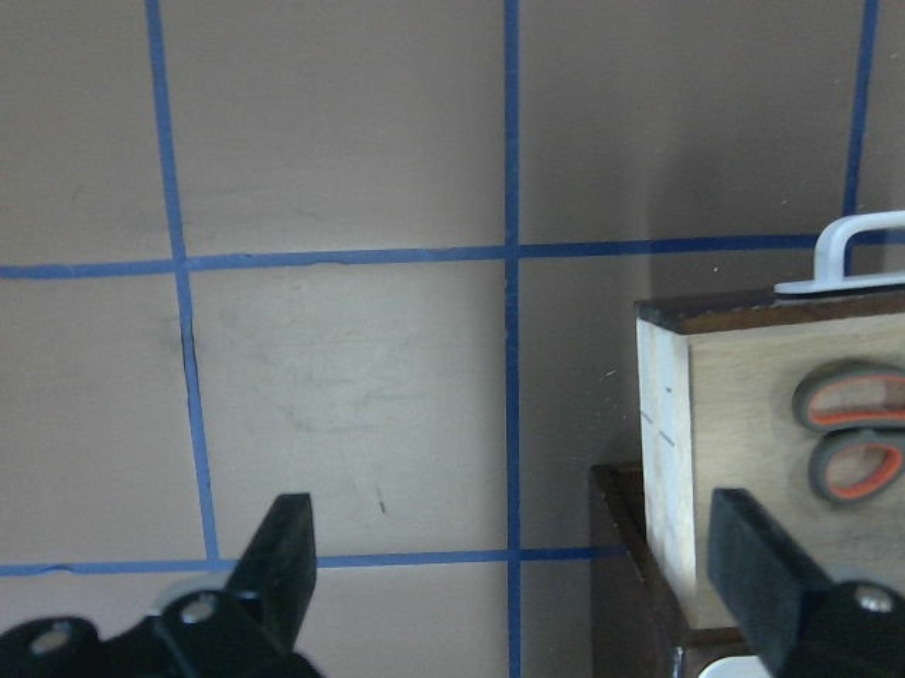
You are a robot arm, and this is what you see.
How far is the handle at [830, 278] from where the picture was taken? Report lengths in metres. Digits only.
0.333
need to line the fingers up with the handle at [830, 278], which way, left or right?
right
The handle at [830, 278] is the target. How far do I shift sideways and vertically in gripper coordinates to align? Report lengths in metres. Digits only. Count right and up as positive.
(0.170, 0.031)
